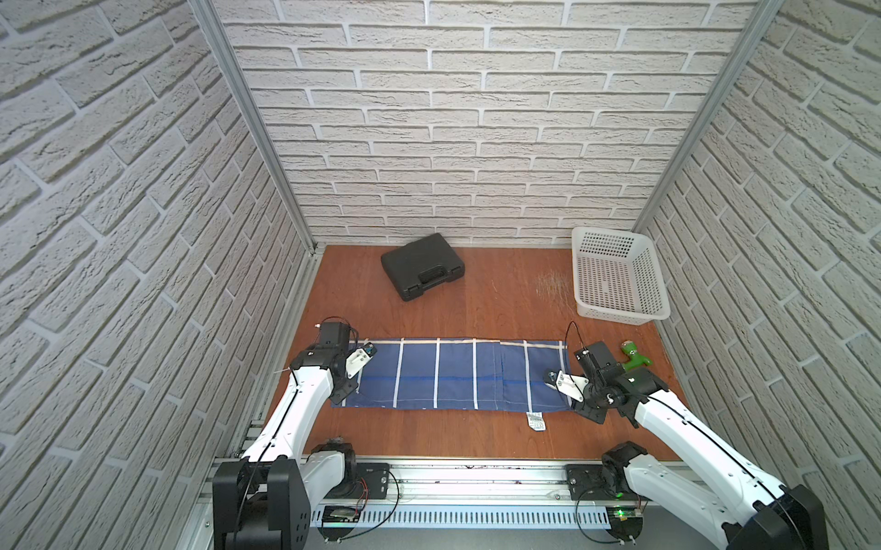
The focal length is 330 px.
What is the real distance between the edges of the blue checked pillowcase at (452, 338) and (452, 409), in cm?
19.2
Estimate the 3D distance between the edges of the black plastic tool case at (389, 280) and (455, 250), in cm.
24.8
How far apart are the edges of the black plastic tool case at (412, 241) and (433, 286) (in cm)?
19.4
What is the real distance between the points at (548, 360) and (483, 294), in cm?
30.1
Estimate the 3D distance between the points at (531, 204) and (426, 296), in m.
0.470
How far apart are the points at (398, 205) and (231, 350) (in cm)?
64.5
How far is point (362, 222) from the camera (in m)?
1.189
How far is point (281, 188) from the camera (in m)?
1.040
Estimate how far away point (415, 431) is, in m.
0.827
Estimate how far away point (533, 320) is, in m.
1.034
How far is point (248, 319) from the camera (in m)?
0.899
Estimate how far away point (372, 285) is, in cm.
111.6
